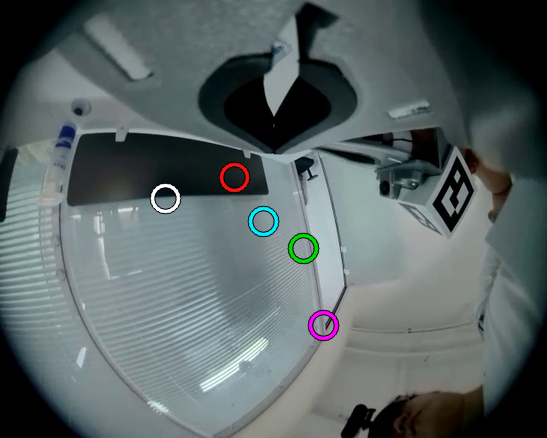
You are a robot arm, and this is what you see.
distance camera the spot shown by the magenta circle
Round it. 0.84 m
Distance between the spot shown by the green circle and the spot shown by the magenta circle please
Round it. 0.71 m
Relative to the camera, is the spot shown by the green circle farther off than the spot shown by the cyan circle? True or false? True
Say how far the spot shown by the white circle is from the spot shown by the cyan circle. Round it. 0.41 m
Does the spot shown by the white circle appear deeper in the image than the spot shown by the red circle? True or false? False
